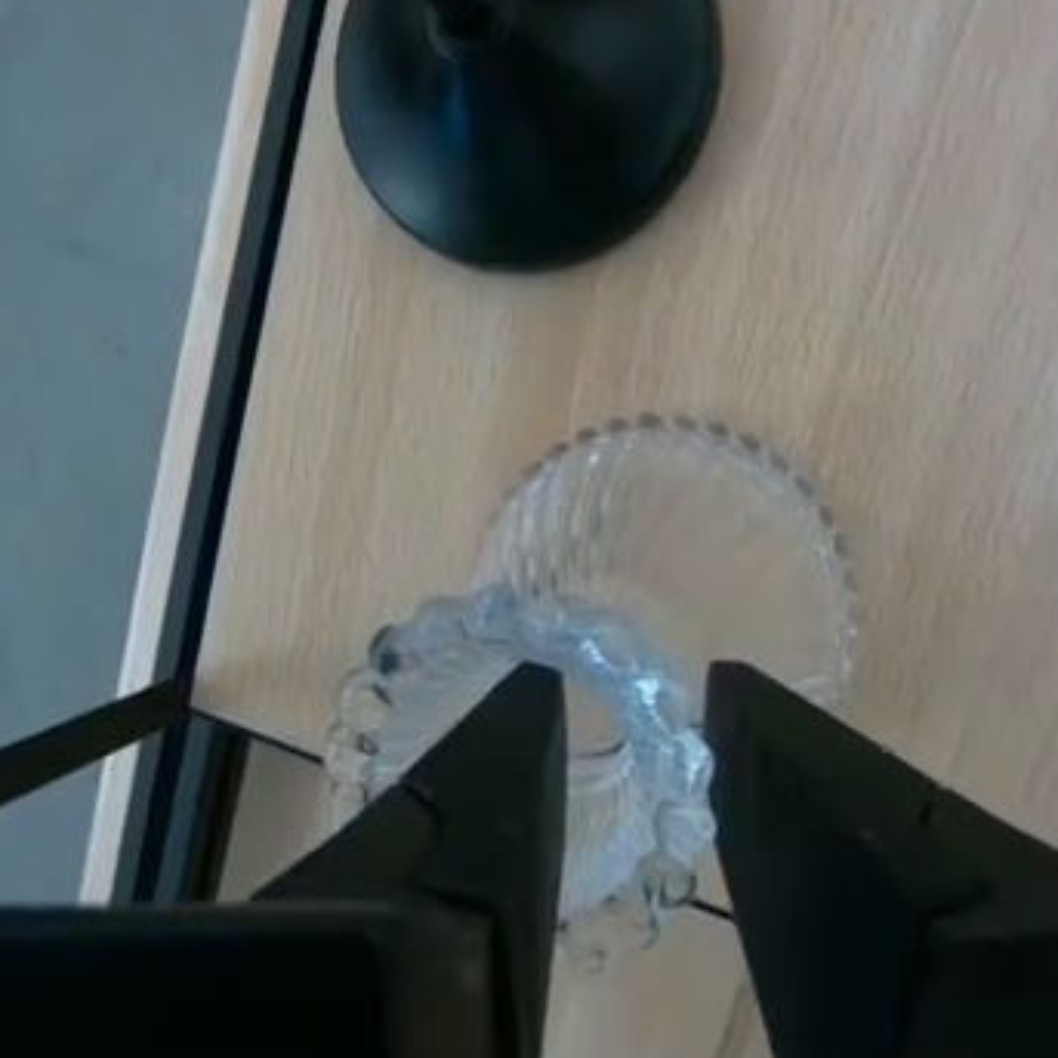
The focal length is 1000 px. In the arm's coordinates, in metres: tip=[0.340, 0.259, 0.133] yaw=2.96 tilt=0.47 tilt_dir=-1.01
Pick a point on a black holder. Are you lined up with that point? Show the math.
Black holder: at (525, 69)
Going straight down, the gripper lands at: (638, 702)
Error right in the picture: about -0.029 m
Error up in the picture: about 0.092 m
Picture right, in the arm's axes = (cos(yaw), sin(yaw)) = (cos(2.96), sin(2.96)) = (-0.984, 0.181)
Picture up, in the arm's axes = (-sin(yaw), cos(yaw)) = (-0.181, -0.984)
Move = error right * picture right + error up * picture up = -0.029 * (-0.984, 0.181) + 0.092 * (-0.181, -0.984) = (0.012, -0.096) m
Target = tip + move = (0.340, 0.259) + (0.012, -0.096) = (0.352, 0.163) m
Length of the move = sqrt(0.012^2 + (-0.096)^2) = 0.097 m
Lined up (within 0.02 m)? 0.097 >= 0.02, so no
